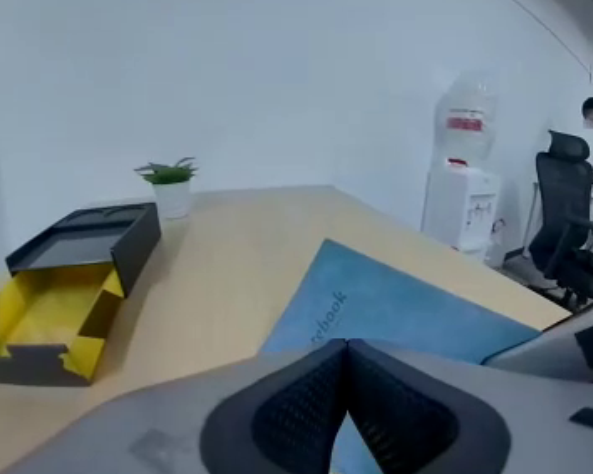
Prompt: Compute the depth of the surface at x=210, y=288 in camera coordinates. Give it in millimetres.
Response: It's 377 mm away.

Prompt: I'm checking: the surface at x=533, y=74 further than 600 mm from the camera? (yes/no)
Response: Yes

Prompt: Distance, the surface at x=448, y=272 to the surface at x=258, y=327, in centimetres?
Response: That's roughly 31.6 cm.

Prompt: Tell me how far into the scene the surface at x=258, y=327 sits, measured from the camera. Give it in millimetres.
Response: I'd say 300 mm.

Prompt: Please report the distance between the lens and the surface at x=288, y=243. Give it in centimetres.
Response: About 51.9 cm.

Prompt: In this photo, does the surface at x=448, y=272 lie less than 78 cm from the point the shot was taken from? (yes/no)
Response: Yes

